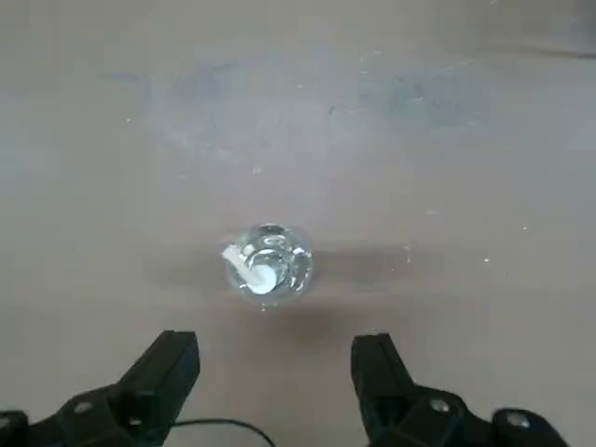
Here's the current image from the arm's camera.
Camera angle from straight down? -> 5 degrees
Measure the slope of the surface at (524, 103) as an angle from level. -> 0 degrees
